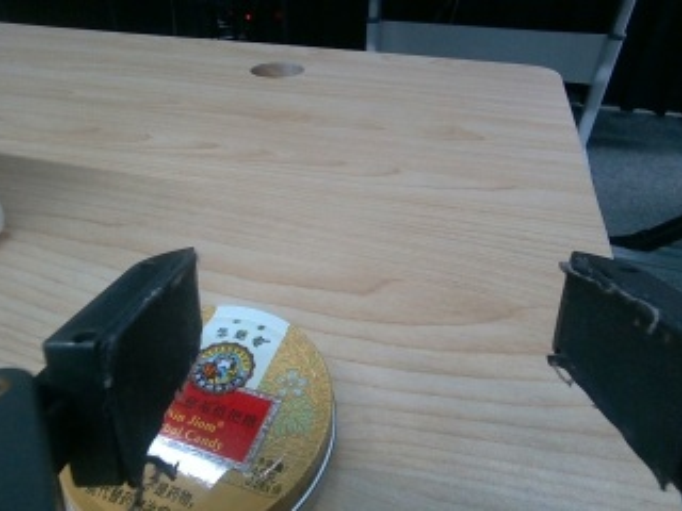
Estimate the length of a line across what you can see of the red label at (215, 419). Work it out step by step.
Physical size ≈ 1.4 cm
Edge pixels: (205, 449), (224, 395)
Size in the image = √((224 − 205)² + (449 − 395)²) = 57 px
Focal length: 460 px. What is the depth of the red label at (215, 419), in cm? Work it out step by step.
Depth = focal length × physical size / size in the image = 460 × 1.4 / 57 = 11.3 cm
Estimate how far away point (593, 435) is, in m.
0.137
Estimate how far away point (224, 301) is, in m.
0.182
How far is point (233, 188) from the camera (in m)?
0.250
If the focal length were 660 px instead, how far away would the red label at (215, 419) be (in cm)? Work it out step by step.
Depth = focal length × physical size / size in the image = 660 × 1.4 / 57 = 16.2 cm
